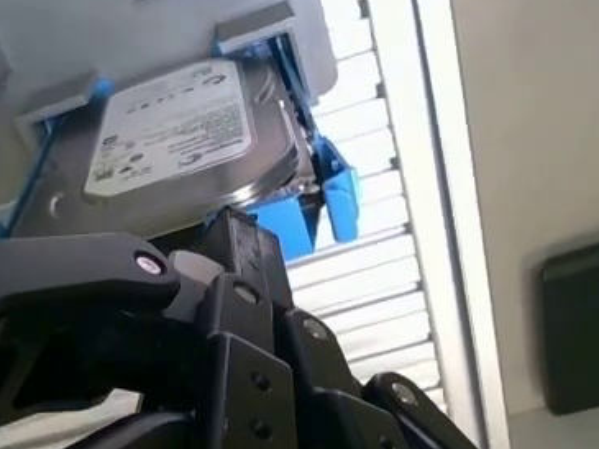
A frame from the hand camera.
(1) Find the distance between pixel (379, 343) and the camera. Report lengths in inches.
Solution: 16.3 in
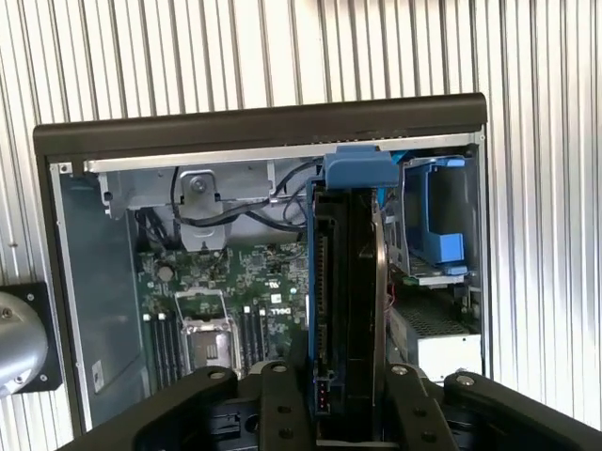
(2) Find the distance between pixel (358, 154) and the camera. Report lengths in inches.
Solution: 4.3 in
